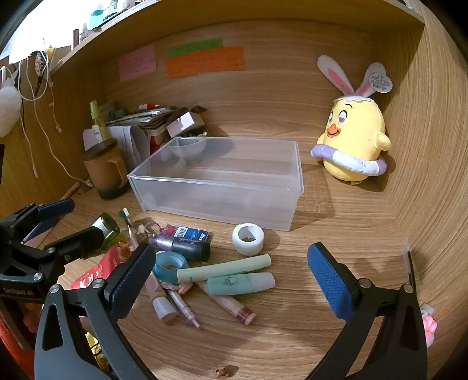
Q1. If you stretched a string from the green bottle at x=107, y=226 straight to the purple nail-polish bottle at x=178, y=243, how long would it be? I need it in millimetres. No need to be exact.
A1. 116

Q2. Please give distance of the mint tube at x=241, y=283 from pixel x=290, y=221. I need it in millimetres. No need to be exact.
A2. 109

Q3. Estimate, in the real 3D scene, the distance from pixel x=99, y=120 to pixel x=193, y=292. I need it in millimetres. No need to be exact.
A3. 413

